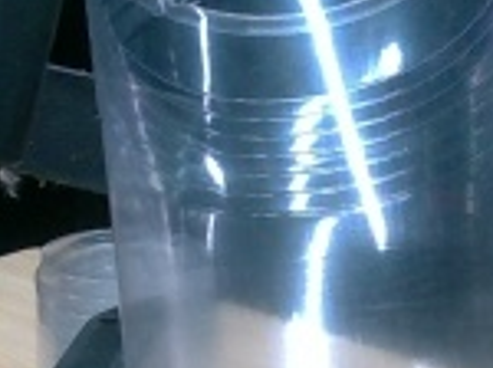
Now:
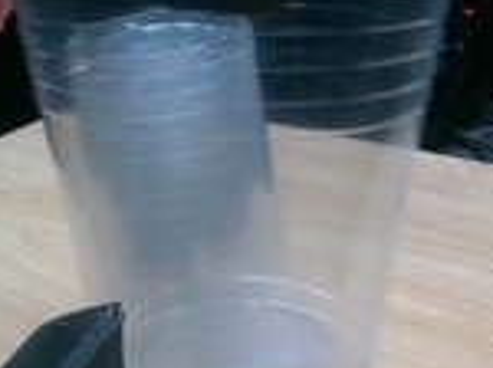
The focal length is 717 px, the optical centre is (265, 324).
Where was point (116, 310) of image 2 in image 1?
moved
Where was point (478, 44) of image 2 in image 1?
hidden
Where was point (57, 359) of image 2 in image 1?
on the gripper
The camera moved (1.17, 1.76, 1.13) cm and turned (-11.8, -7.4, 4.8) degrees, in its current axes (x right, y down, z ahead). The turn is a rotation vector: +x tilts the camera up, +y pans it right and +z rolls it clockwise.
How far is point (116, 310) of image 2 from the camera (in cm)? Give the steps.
Match in image 1: it moved, so can't triangulate
Depth by eye ≈ 11.1 cm
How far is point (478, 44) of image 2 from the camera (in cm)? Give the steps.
Match in image 1: hidden, so can't triangulate
Depth by eye ≈ 195.6 cm
